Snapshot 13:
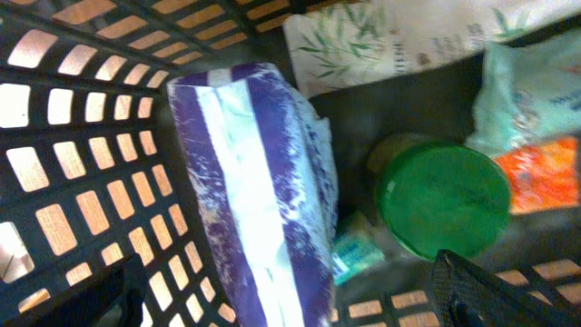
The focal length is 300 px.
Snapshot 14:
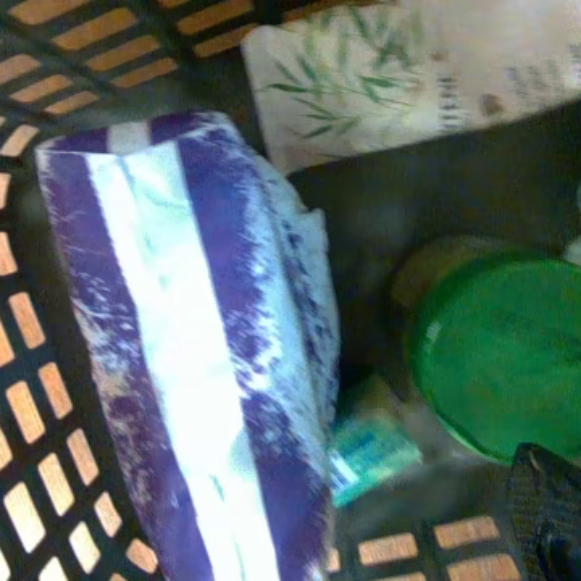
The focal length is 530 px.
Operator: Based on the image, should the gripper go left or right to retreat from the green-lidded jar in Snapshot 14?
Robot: Left.
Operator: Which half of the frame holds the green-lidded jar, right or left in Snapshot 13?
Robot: Right.
